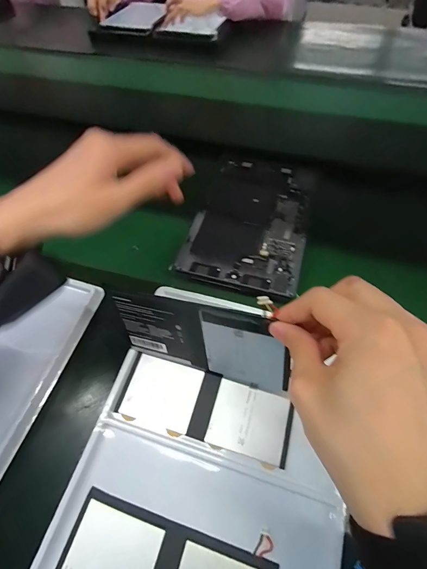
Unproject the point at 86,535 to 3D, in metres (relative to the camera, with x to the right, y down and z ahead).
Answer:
(-0.144, 0.286, 0.349)

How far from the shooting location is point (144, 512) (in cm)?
27.5

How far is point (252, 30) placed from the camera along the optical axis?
2.914ft

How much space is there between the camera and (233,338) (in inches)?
10.23

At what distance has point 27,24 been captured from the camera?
1.084 meters

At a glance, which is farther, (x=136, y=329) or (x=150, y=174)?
(x=136, y=329)

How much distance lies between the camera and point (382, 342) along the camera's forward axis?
5.82 inches

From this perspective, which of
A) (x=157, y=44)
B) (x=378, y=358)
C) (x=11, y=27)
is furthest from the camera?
(x=11, y=27)

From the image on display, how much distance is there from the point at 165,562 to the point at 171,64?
3.193ft

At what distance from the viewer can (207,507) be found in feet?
0.900

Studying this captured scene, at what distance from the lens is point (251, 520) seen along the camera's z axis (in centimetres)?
26.7

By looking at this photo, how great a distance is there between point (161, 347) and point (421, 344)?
0.754 ft

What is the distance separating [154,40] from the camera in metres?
0.828

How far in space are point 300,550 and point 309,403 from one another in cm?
18.0

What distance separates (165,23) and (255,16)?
0.865 ft

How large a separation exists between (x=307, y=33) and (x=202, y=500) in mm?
1102

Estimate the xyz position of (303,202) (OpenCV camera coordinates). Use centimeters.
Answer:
(14.0, -12.7, 47.5)

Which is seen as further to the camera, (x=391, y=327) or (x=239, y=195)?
(x=239, y=195)

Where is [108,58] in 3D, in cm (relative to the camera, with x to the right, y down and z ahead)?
(-28.6, -61.5, 83.4)

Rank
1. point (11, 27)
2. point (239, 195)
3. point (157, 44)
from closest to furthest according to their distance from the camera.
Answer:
1. point (239, 195)
2. point (157, 44)
3. point (11, 27)

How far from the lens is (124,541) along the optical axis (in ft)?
1.136

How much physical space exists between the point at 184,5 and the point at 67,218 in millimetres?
887

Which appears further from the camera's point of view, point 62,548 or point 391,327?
point 62,548
